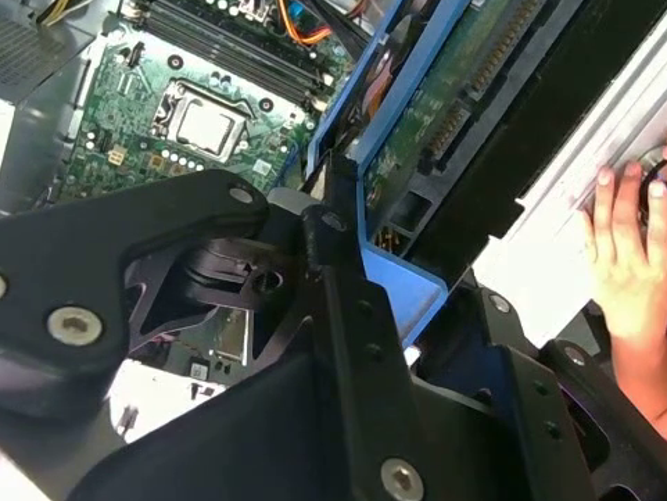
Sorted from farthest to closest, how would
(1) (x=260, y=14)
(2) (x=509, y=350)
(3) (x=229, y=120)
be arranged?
(3) (x=229, y=120) > (1) (x=260, y=14) > (2) (x=509, y=350)

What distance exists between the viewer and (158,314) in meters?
0.10

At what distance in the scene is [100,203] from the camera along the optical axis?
0.301 feet

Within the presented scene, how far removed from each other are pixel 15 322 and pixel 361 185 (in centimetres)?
9.9

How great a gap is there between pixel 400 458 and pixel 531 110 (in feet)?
0.26

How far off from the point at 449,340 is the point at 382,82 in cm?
9.1

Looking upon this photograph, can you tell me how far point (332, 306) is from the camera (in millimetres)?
90

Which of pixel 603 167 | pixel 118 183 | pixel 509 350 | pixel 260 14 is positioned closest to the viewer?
pixel 509 350

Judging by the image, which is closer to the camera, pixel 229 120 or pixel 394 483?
pixel 394 483

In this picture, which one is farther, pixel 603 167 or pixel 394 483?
pixel 603 167

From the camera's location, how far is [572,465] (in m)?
0.08

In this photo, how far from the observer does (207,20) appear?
398mm

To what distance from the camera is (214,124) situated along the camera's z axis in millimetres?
444

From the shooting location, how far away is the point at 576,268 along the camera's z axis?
1.923 ft

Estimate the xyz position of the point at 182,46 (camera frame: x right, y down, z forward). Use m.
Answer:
(-0.113, -0.152, 0.409)

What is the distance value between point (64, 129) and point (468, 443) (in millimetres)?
447

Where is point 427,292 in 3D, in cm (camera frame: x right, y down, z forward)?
(2.2, 1.0, 12.9)

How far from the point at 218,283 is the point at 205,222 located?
0.01 metres

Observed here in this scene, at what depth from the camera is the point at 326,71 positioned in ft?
1.37

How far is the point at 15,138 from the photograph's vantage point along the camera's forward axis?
31.4 centimetres

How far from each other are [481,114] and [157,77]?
365 millimetres

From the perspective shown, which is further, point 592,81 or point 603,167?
point 603,167

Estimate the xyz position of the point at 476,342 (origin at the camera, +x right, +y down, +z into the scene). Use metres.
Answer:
(0.031, 0.020, 0.117)
